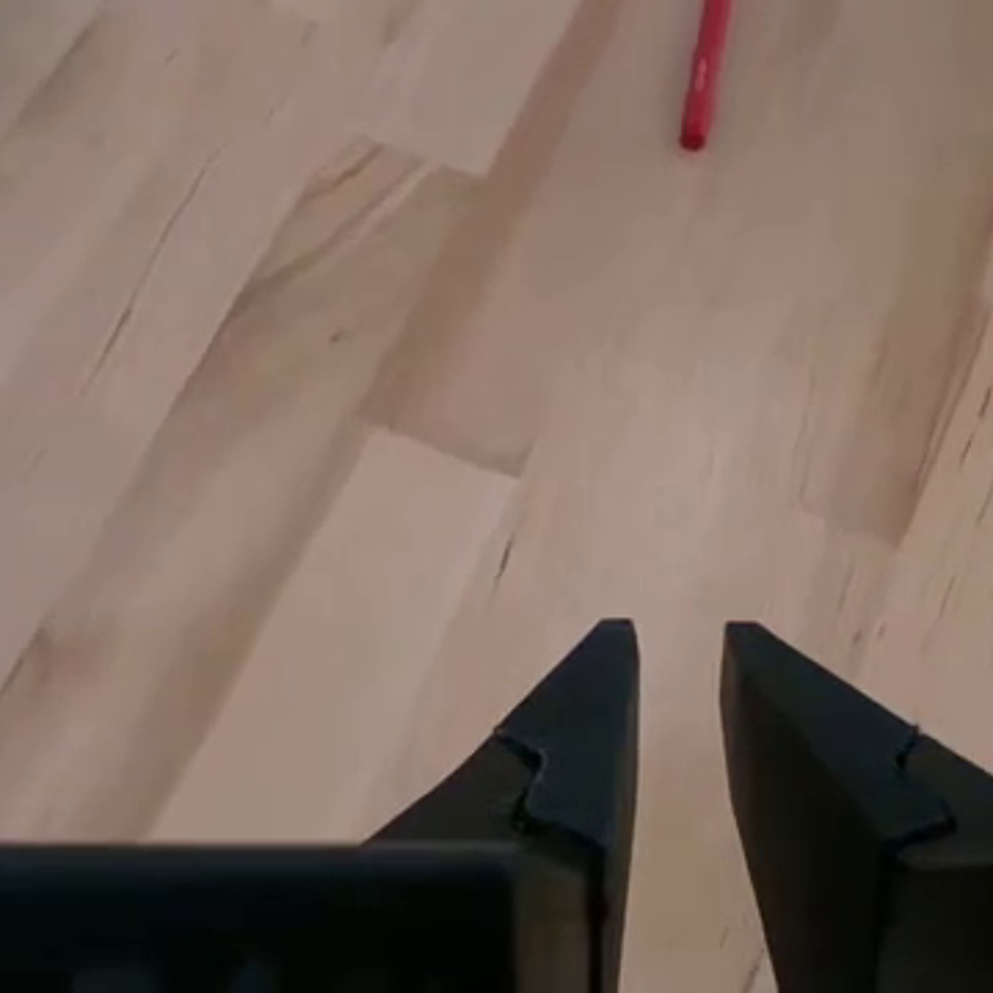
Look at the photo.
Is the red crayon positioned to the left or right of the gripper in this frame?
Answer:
I'd say right.
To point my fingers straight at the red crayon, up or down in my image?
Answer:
Up, in the image.
